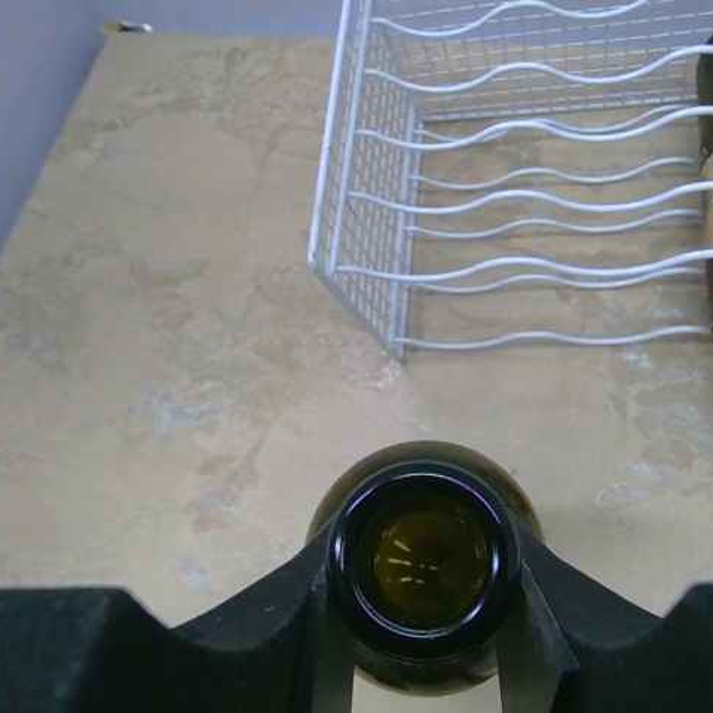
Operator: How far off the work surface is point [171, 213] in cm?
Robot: 0.0
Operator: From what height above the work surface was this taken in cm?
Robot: 39.6
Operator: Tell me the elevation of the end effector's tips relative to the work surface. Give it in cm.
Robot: 25.0
